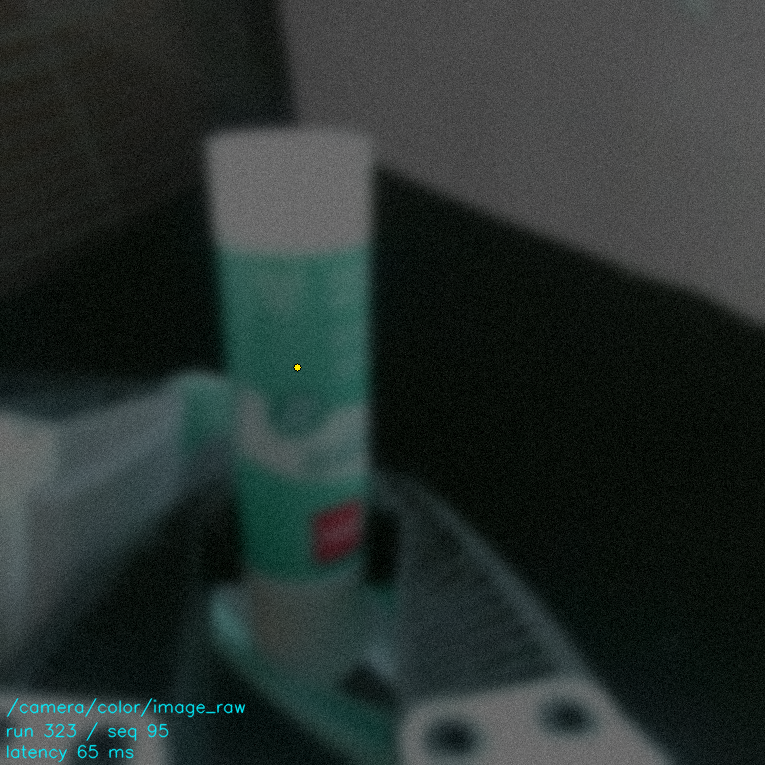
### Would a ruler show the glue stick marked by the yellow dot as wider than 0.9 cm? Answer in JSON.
{"estimate": true}

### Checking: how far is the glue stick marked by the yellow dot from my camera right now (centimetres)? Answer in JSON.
{"estimate_cm": 10.5}

